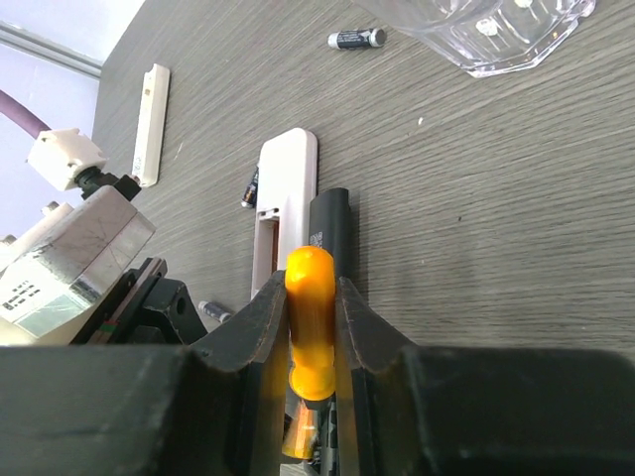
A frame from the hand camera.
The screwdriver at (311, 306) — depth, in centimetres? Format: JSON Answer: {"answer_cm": 12.1}
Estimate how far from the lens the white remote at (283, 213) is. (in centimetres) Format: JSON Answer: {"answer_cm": 23.6}
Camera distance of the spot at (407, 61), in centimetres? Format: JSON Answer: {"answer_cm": 21.1}
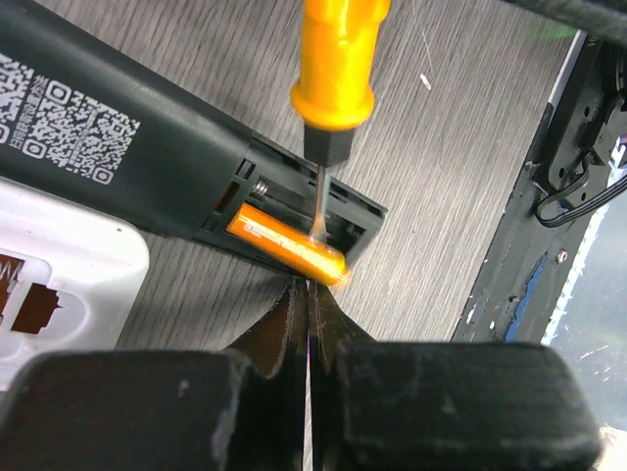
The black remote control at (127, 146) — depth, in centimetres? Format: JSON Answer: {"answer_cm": 9.1}
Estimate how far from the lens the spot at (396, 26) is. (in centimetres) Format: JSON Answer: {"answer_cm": 15.1}
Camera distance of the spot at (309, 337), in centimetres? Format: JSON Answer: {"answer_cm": 8.9}
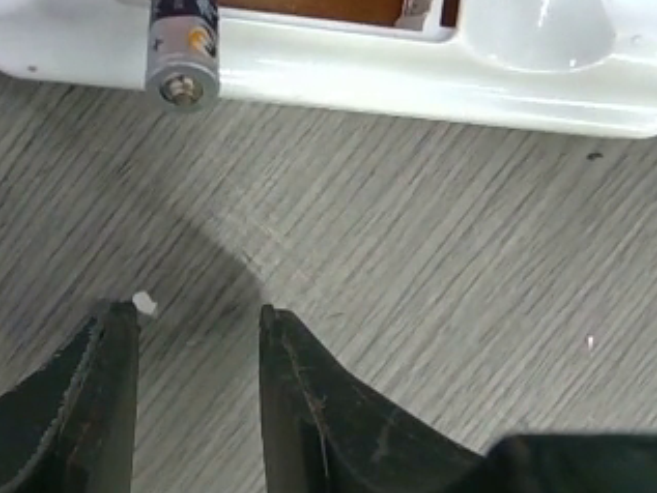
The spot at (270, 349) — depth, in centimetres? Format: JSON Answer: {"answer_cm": 12.1}
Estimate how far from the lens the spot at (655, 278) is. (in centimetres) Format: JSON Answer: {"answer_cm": 18.6}
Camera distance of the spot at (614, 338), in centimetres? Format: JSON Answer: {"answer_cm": 18.6}
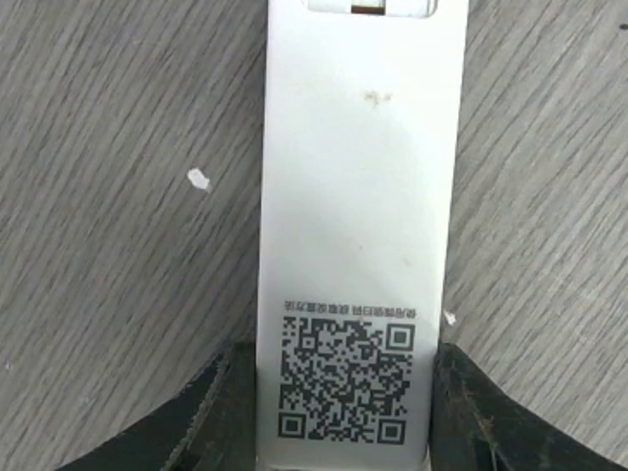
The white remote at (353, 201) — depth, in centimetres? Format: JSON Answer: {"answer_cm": 12.6}
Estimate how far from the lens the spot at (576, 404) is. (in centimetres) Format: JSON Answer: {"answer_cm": 14.9}
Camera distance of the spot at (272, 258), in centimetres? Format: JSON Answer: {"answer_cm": 12.9}
